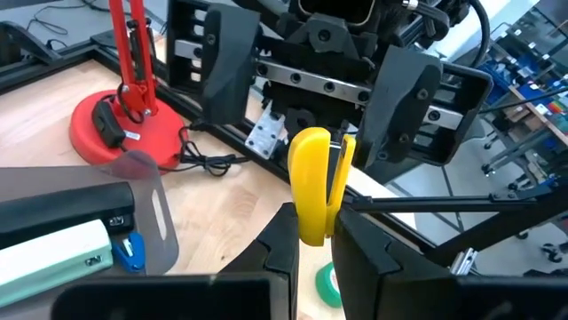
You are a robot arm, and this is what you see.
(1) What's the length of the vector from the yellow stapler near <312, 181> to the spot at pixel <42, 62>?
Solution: 0.478 m.
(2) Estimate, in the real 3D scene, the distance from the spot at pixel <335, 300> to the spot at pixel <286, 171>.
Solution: 0.223 m.
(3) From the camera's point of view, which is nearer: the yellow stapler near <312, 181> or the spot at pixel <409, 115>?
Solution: The yellow stapler near <312, 181>.
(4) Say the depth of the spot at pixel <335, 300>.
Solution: 0.407 m.
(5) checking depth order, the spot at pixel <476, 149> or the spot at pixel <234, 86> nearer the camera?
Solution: The spot at pixel <234, 86>.
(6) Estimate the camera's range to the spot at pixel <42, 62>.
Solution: 0.393 m.
